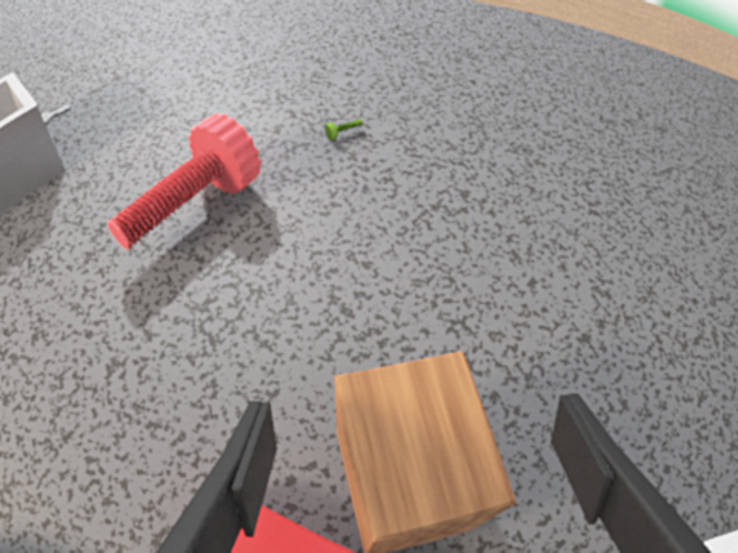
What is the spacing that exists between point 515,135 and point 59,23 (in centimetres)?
57.3

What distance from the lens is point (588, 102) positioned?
0.387 metres

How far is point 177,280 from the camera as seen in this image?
250 millimetres

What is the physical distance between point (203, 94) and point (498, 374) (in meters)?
0.309

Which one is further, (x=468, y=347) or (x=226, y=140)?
(x=226, y=140)

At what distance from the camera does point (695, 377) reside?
22.5 cm

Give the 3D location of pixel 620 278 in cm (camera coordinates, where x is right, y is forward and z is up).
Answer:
(15.0, 26.5, -0.1)

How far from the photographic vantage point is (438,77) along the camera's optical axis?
390 millimetres

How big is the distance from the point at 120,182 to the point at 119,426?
0.173 metres

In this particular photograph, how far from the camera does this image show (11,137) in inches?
9.98

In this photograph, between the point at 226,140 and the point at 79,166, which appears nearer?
the point at 226,140

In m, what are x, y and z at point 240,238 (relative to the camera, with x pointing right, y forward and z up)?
(-0.073, 0.270, 0.021)

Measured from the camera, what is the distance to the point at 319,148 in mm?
322

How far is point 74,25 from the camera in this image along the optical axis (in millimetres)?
473

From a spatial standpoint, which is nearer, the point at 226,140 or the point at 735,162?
the point at 226,140

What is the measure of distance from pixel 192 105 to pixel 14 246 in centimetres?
17.5

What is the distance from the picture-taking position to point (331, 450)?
7.87 inches
